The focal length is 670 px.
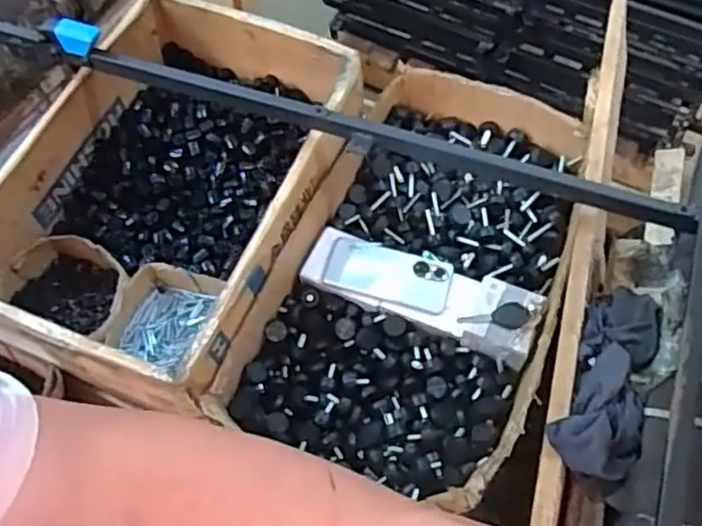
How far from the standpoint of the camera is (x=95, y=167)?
97.8 centimetres

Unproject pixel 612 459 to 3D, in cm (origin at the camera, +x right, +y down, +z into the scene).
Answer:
(26.2, 19.7, 67.0)

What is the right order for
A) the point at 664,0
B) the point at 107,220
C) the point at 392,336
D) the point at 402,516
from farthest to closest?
the point at 664,0 > the point at 107,220 > the point at 392,336 > the point at 402,516

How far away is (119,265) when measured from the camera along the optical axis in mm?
897

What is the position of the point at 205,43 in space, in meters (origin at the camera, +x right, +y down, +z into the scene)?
(-0.223, -0.335, 1.032)

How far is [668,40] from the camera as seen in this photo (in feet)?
4.853

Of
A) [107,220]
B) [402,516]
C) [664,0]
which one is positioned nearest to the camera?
[402,516]

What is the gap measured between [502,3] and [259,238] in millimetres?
1096

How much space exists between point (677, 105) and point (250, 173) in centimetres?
114.2

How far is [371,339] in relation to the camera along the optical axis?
85.1 centimetres

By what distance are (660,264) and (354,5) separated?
4.413 feet

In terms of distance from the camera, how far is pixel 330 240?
90.6 cm

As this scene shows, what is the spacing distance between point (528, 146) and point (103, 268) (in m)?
0.622

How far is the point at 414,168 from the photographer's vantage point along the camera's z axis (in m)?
0.974

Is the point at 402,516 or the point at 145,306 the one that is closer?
the point at 402,516

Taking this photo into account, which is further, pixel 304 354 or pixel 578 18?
pixel 578 18

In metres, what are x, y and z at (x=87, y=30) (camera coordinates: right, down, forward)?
(-0.332, -0.293, 0.853)

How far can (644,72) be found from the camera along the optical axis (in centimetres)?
160.1

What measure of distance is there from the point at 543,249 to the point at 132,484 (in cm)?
64.7

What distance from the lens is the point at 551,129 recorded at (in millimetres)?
947

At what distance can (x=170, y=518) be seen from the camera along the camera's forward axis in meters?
0.368

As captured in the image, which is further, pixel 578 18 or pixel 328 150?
pixel 578 18
